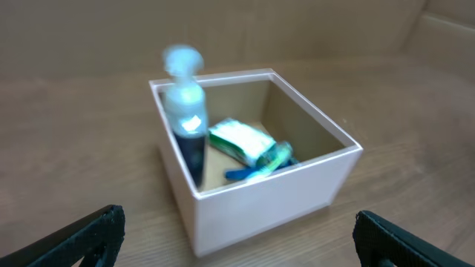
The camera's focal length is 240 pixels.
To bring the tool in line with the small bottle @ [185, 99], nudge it left.
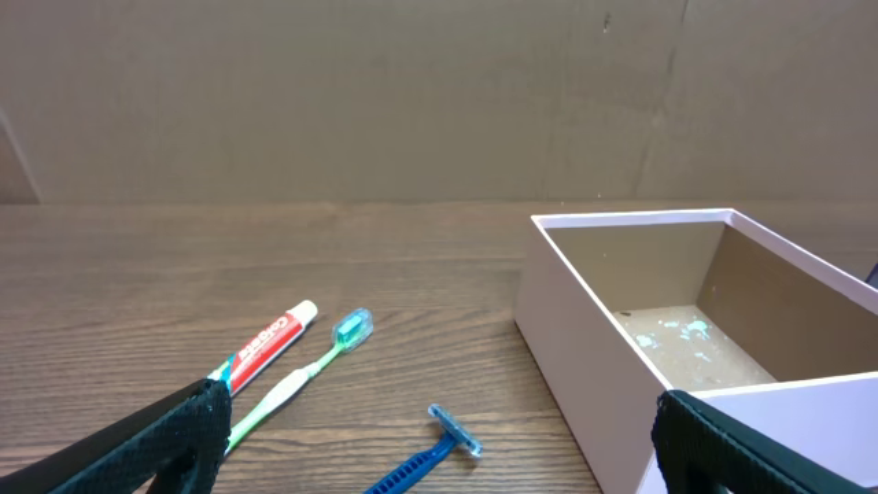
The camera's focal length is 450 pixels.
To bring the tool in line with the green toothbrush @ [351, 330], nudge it left.
